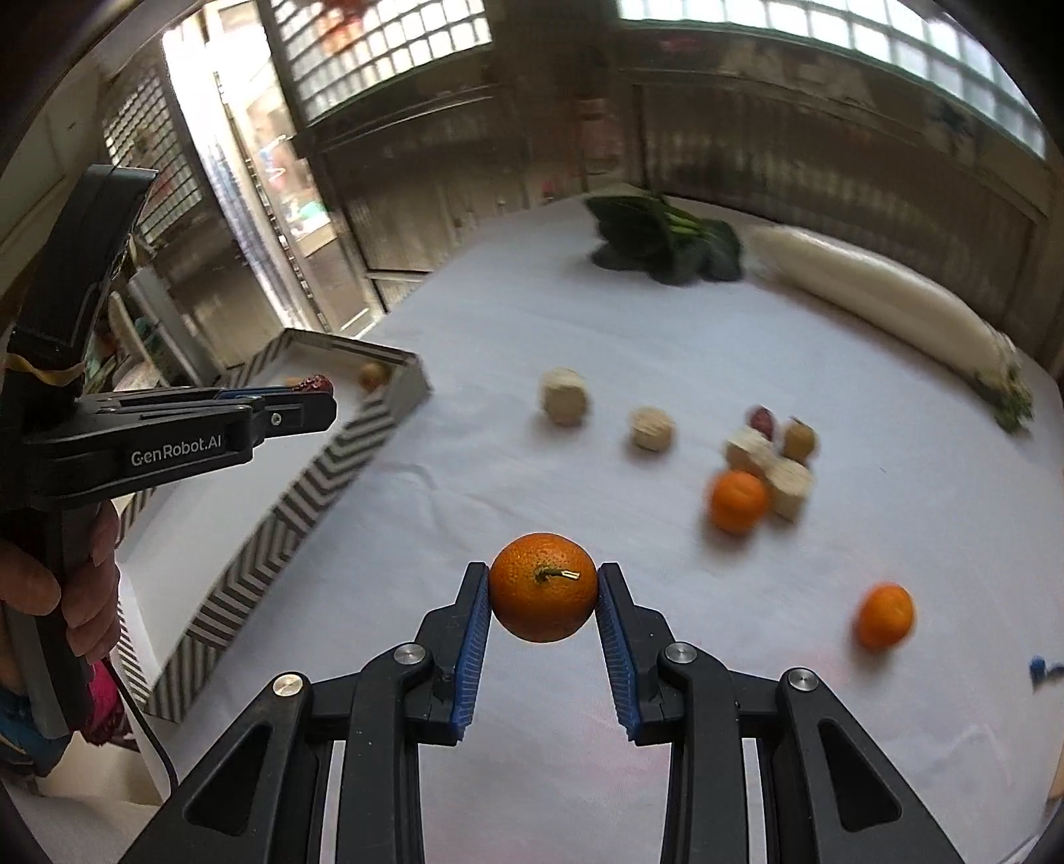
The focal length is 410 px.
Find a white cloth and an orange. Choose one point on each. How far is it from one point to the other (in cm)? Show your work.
White cloth: at (382, 568), depth ≈ 21.9 cm
Orange: at (540, 580), depth ≈ 10.6 cm
Gap across the image ≈ 9.3 cm
Depth gap = 21.9 - 10.6 = 11.3 cm
Straight-line distance = sqrt(gap across the image^2 + depth gap^2) = sqrt(9.3^2 + 11.3^2) = 14.6 cm
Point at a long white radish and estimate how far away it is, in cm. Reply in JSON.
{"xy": [803, 259], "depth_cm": 28.3}
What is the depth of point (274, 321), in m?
1.585
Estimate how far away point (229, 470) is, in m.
0.297
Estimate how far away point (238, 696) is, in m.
0.176
